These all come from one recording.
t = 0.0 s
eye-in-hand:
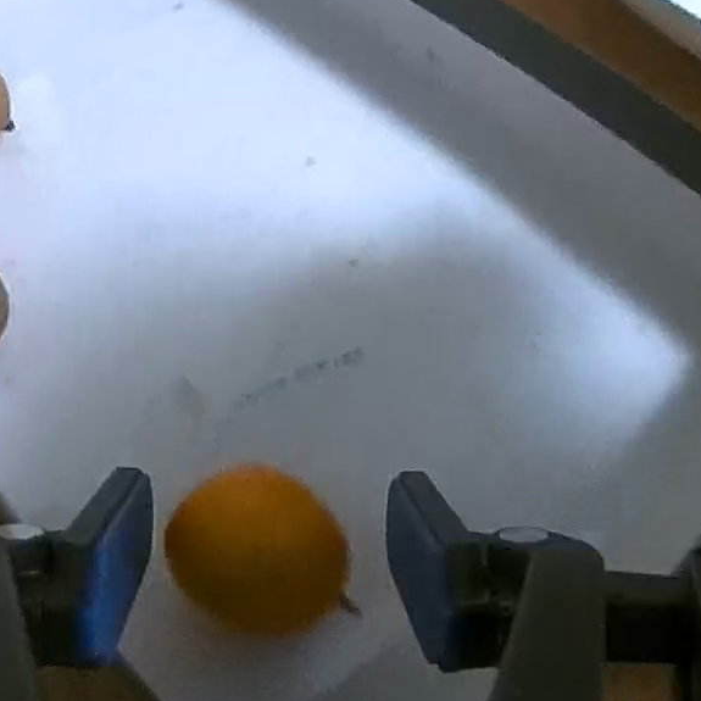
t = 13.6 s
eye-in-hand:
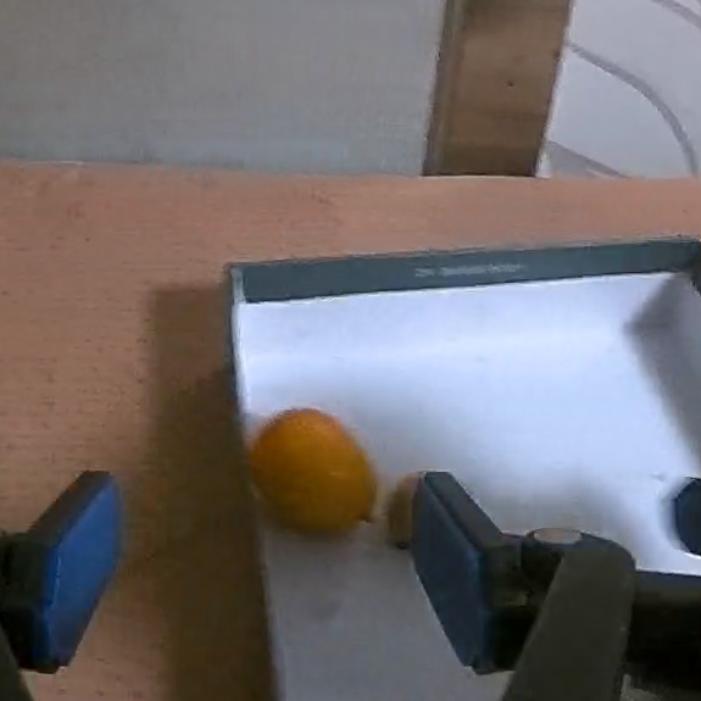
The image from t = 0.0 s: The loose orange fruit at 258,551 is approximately 3.0cm in width.
